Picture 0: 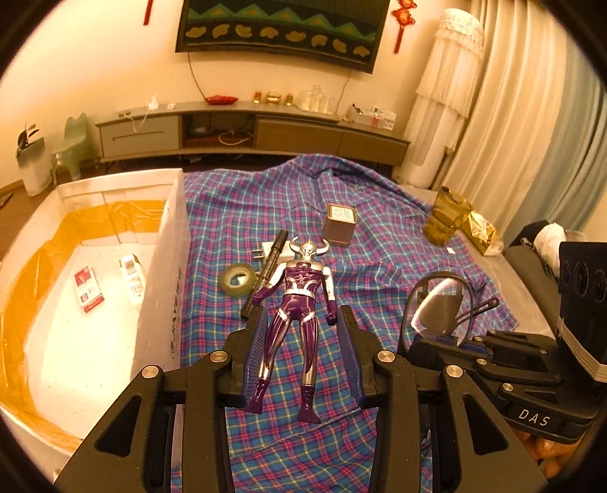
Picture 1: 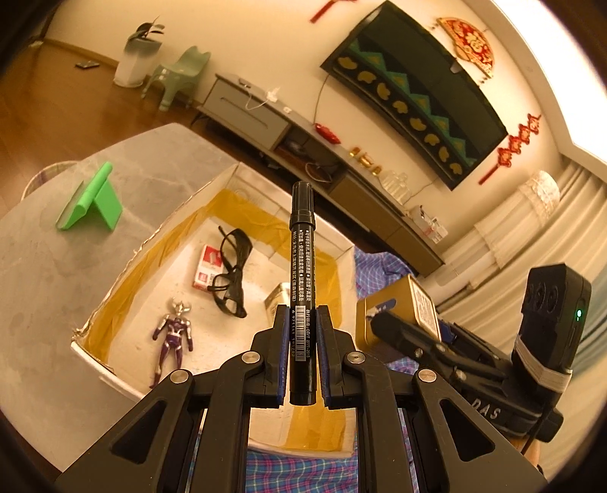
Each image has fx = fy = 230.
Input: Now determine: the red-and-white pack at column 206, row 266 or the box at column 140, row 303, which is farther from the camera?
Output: the red-and-white pack
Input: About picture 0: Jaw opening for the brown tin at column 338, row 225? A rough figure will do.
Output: about 5 centimeters
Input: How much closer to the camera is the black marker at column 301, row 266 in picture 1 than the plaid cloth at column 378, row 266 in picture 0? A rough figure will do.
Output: 19 centimeters
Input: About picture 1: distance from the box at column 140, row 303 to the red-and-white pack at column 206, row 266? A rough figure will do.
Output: about 11 centimeters
